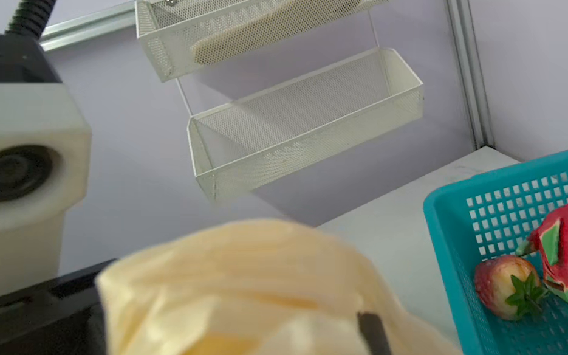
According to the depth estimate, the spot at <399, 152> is 29 inches from the camera.
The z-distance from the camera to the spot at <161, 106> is 26 inches.
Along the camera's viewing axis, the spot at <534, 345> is 15 inches out.
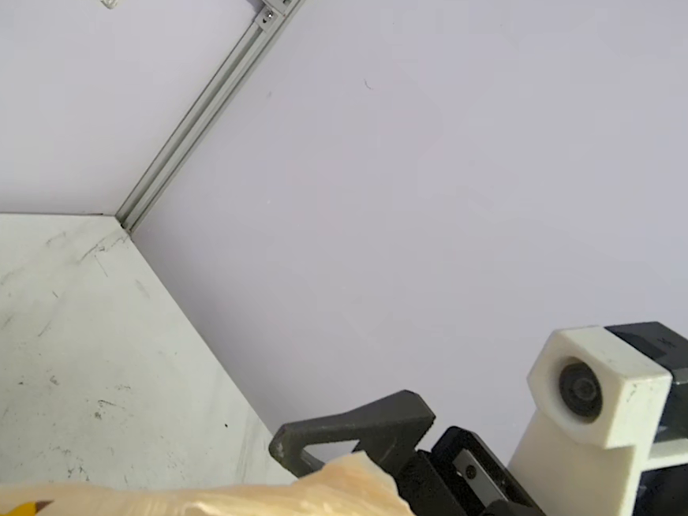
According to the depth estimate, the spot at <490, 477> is 10 inches from the camera.
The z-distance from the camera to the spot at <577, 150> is 27 inches.
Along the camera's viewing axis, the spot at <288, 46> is 30 inches out.
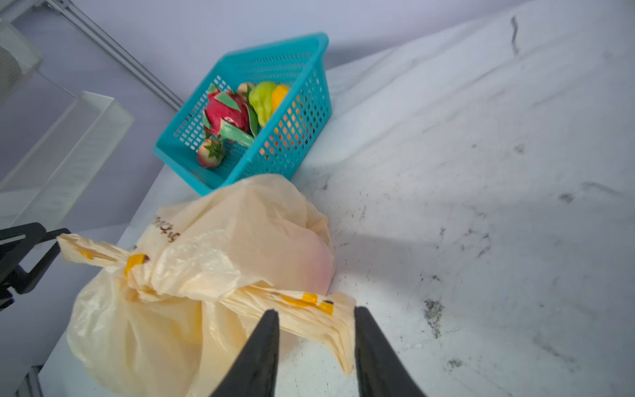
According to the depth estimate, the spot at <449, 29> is 13 inches from the camera.
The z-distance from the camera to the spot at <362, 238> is 10 inches.
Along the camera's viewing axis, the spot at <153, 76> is 27 inches out.
